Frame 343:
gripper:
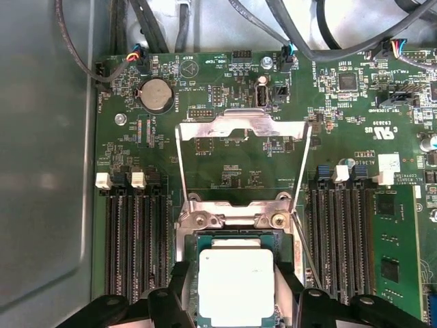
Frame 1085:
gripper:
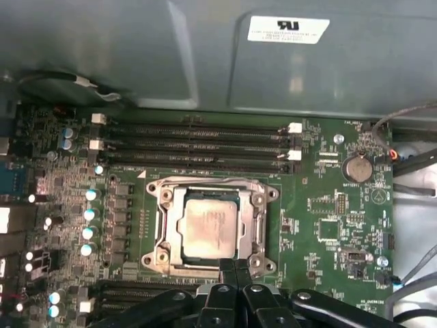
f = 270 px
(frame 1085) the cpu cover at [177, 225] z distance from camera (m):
0.204
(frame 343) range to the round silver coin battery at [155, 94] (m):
0.168
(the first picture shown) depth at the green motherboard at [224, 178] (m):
0.168
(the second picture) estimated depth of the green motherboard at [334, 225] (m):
0.210
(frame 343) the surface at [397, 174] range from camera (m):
0.166
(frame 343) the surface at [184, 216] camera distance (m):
0.163
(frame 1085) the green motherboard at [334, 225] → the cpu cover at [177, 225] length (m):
0.122
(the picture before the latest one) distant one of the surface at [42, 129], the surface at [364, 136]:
surface at [364, 136]
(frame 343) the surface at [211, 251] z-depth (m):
0.159
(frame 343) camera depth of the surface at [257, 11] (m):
0.193
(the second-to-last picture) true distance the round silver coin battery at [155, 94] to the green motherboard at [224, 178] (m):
0.068
